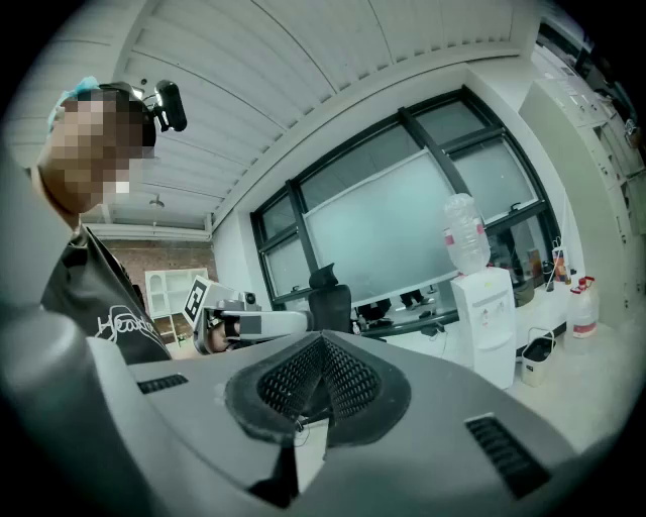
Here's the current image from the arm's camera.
Operator: Could you check if pixel (291, 239) is closer to the camera than 3.6 meters? (Y/N)
Robot: Y
Operator: is pixel (253, 247) behind pixel (320, 178) depth-wise
(Y/N)
Robot: Y
Operator: What's the distance between pixel (291, 239) and pixel (448, 323)? Round it.
Robot: roughly 2.1 meters
Operator: Compute the depth of pixel (196, 197) in camera coordinates. Round it.
Robot: roughly 1.8 meters
Operator: Need to know if pixel (391, 227) is further from the camera than pixel (268, 274). (Y/N)
Robot: N
Operator: How long would a straight line from pixel (320, 178) to pixel (268, 274) be? Round it.
Robot: roughly 1.6 meters
Operator: For the log: distance between pixel (196, 197) and pixel (253, 247)? Round it.
Robot: roughly 1.2 meters
Operator: Camera-to-pixel (448, 323) range? Round it.
Robot: roughly 1.1 meters
